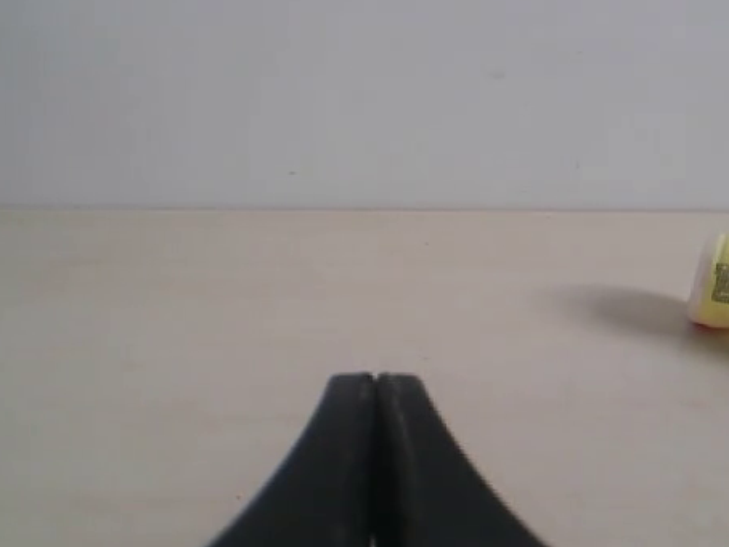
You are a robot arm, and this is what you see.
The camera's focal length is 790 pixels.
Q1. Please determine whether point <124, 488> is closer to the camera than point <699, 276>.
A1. Yes

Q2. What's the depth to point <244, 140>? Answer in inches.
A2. About 26.9 inches

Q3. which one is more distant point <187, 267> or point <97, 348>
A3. Point <187, 267>

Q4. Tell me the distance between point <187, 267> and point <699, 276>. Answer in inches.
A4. About 14.8 inches

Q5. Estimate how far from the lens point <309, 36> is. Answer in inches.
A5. About 24.9 inches

